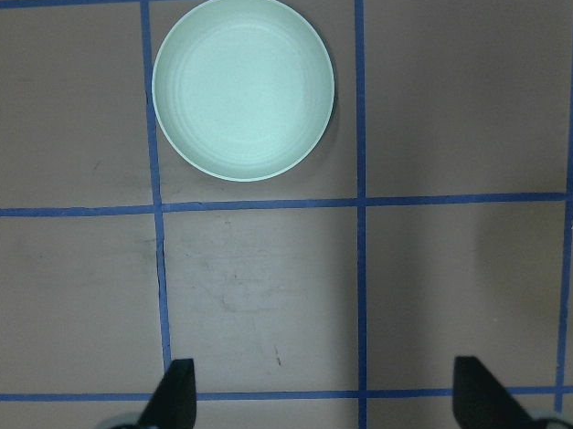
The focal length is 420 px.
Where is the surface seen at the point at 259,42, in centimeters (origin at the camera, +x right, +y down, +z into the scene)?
(-3.0, -19.4, 47.4)

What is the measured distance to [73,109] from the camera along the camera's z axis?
49.4 centimetres

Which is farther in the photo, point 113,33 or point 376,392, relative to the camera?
point 376,392

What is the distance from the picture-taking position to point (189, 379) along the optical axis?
0.457ft

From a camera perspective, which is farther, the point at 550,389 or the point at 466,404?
the point at 550,389

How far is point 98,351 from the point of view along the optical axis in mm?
529

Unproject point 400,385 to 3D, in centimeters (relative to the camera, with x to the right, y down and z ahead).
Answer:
(14.1, 21.2, 52.1)

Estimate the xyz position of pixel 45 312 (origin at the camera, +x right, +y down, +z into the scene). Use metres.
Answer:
(-0.299, 0.122, 0.526)

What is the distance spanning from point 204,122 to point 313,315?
26.3 cm

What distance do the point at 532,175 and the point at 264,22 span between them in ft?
1.155

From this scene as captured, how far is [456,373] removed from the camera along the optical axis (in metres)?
0.144

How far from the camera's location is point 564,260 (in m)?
0.496

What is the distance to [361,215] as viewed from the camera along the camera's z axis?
0.498 metres

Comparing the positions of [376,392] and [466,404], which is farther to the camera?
[376,392]

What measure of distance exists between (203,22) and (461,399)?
45.0cm

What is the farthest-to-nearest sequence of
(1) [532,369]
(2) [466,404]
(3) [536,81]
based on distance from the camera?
(1) [532,369] → (3) [536,81] → (2) [466,404]

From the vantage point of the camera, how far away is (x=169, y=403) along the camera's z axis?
118 millimetres

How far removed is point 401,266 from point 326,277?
90 mm

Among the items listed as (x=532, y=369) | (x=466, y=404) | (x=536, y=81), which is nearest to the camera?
(x=466, y=404)

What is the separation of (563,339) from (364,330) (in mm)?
241

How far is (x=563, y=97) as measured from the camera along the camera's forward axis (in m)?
0.474

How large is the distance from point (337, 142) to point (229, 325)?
25.6cm

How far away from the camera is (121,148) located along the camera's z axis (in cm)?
49.8
